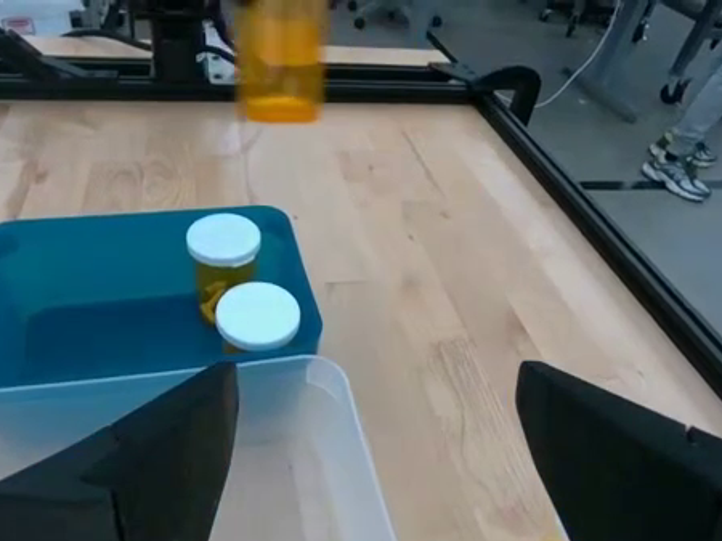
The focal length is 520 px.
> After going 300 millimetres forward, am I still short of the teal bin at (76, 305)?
Nope.
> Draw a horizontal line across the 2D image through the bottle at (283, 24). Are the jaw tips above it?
Nope.
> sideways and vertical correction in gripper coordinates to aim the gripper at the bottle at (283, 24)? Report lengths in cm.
2.9 centimetres to the left; 8.5 centimetres up.
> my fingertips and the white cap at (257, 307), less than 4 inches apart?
Nope.
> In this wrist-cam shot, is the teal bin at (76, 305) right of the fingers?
Nope.
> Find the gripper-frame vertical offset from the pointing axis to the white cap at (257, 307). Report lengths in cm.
5.1 centimetres down.
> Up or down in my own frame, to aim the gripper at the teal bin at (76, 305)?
Down.
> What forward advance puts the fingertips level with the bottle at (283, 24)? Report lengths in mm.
Around 150 millimetres.
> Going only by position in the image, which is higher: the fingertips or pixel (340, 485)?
The fingertips.
